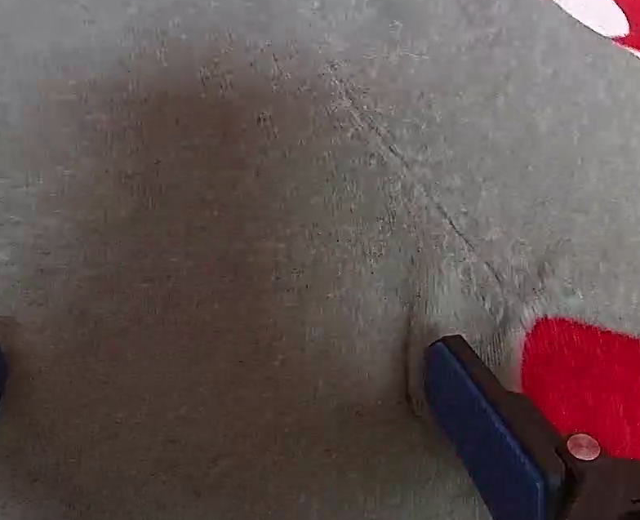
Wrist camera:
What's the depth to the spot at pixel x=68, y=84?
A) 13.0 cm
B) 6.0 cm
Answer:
A) 13.0 cm
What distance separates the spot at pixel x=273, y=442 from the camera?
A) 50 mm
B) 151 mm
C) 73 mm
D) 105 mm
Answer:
D) 105 mm
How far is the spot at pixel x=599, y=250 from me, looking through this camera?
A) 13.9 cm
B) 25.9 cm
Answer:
A) 13.9 cm
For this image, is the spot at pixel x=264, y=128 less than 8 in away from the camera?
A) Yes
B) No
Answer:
A) Yes
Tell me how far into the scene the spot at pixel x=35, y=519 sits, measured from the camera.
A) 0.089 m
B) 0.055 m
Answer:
A) 0.089 m
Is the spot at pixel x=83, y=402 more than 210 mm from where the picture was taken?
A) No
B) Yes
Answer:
A) No
